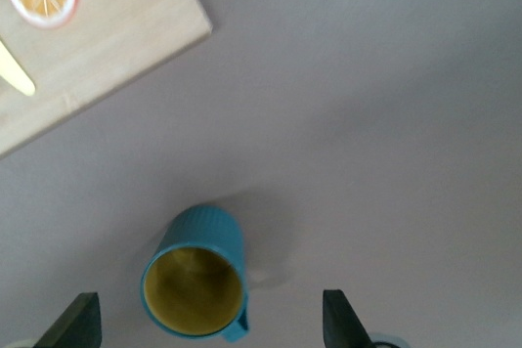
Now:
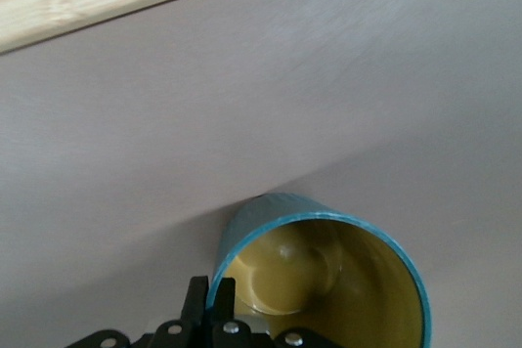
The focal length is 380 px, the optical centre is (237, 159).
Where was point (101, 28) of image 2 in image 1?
[96, 105]
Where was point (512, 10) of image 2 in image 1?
[357, 35]
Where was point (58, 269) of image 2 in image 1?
[102, 246]
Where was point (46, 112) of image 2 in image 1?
[77, 158]
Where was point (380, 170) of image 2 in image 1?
[286, 158]
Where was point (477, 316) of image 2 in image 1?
[378, 244]
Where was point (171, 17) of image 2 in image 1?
[134, 90]
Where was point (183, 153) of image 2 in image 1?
[158, 169]
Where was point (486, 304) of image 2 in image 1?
[383, 236]
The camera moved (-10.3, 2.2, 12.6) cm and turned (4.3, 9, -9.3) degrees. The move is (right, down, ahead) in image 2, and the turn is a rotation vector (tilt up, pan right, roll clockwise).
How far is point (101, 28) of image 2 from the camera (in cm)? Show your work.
In image 1: (96, 105)
Lens distortion: small
With the camera's turn undone = (96, 105) rotated by (-4.3, -9, 9.3) degrees = (35, 103)
Shift in y = 103 - 28 = 75 px
Pixels from centre = 103 - 159 = -56 px
Depth = (focal length * move down - pixels from centre * move ahead) / shift = (380 * 2.2 - (-56) * 12.6) / 75 = (836 - (-705.6)) / 75 = 1541.6 / 75 = 20.6 cm
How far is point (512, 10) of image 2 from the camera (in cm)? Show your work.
In image 1: (357, 35)
Lens distortion: small
With the camera's turn undone = (357, 35) rotated by (-4.3, -9, 9.3) degrees = (307, 85)
Shift in x = 307 - 512 = -205 px
Pixels from centre = 307 - 237 = 70 px
Depth = (focal length * move right - pixels from centre * move ahead) / shift = (380 * (-10.3) - 70 * 12.6) / (-205) = (-3914 - 882) / (-205) = -4796 / (-205) = 23.4 cm
